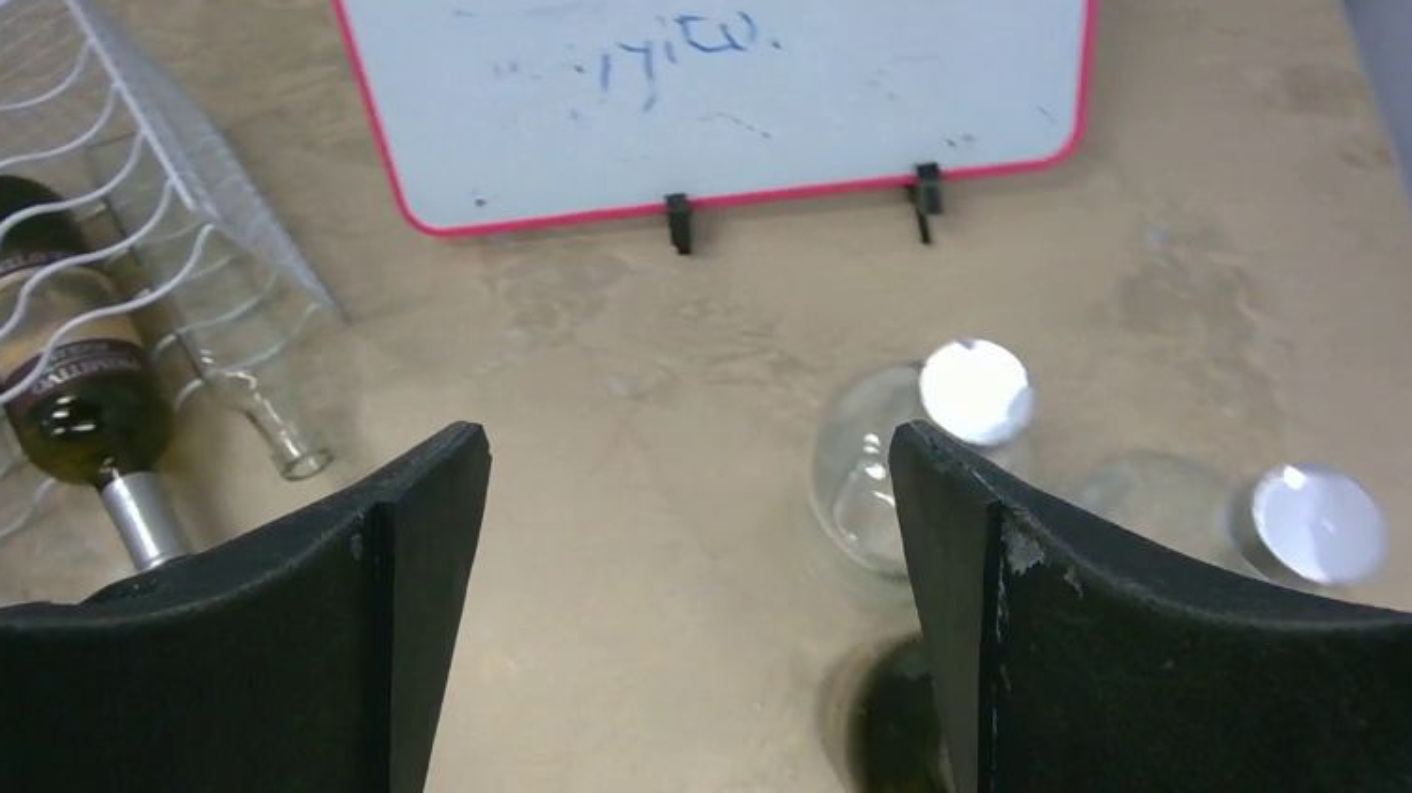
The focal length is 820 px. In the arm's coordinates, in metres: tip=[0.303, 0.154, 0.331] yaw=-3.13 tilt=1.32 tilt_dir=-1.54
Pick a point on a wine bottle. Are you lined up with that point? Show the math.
Wine bottle: at (87, 412)
Where the gripper would land if it went straight down: (754, 623)
Gap right in the image ≈ -0.361 m
Gap up in the image ≈ 0.106 m
Image right, in the arm's axes = (cos(yaw), sin(yaw)) = (cos(-3.13), sin(-3.13)) = (-1.000, -0.012)
Image up, in the arm's axes = (-sin(yaw), cos(yaw)) = (0.012, -1.000)
Move = gap right × image right + gap up × image up = -0.361 × (-1.000, -0.012) + 0.106 × (0.012, -1.000) = (0.362, -0.102) m
Target = tip + move = (0.303, 0.154) + (0.362, -0.102) = (0.665, 0.052) m
Distance to move = √(0.362² + (-0.102)²) = 0.376 m
Lined up (within 0.02 m)? 0.376 ≥ 0.02, so no
